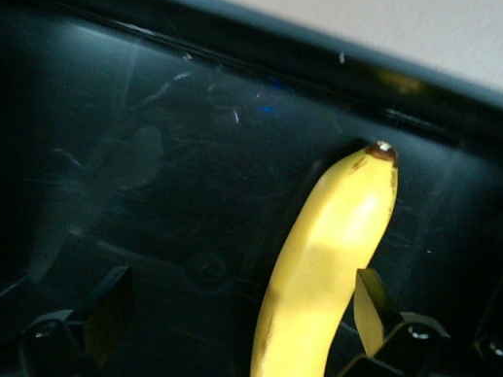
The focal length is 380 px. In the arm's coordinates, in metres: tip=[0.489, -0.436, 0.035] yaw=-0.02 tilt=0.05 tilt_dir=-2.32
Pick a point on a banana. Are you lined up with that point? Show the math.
Banana: at (337, 231)
Going straight down, the gripper lands at: (250, 257)
Error right in the image ~ 0.039 m
Error up in the image ~ 0.029 m
Image right, in the arm's axes = (cos(yaw), sin(yaw)) = (cos(-0.02), sin(-0.02)) = (1.000, -0.020)
Image up, in the arm's axes = (-sin(yaw), cos(yaw)) = (0.020, 1.000)
Move = error right * image right + error up * image up = 0.039 * (1.000, -0.020) + 0.029 * (0.020, 1.000) = (0.040, 0.028) m
New position = tip + move = (0.489, -0.436) + (0.040, 0.028) = (0.529, -0.408) m
Length of the move = sqrt(0.040**2 + 0.028**2) = 0.049 m
Lined up (within 0.02 m)? 0.049 >= 0.02, so no
